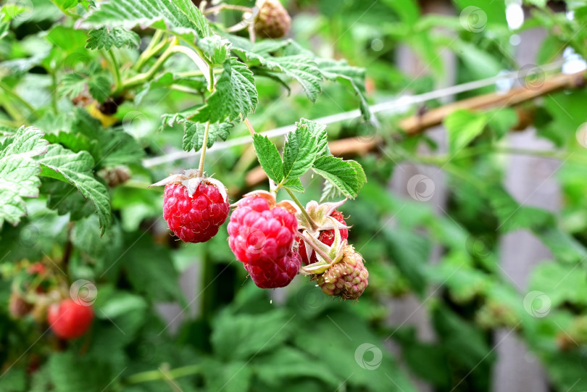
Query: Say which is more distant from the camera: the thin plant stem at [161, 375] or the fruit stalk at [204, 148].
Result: the thin plant stem
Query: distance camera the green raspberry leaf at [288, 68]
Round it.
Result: about 24cm
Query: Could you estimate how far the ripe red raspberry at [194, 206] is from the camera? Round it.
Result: about 21cm
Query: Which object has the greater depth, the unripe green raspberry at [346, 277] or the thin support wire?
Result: the thin support wire
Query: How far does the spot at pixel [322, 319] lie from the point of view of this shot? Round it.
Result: about 45cm
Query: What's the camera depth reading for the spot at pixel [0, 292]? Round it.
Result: about 36cm
